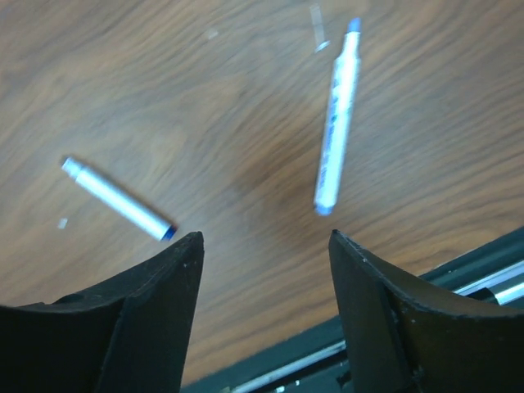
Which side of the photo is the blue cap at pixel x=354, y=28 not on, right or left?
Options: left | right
left
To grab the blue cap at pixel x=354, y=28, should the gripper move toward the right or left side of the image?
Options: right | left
right
